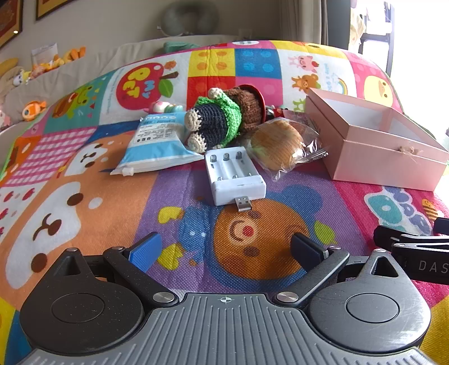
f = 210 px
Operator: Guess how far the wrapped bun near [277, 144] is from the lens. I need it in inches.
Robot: 8.3 inches, roughly.
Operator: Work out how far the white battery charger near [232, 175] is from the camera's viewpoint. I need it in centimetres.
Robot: The camera is 20.5 centimetres from the white battery charger near [232, 175].
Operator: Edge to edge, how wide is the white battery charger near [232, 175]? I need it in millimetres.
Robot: It's about 49 millimetres across.
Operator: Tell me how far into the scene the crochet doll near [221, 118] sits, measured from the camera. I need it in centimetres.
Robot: Looks like 22.2 centimetres.
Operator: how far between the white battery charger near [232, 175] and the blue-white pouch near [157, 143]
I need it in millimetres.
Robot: Estimated: 86 millimetres.
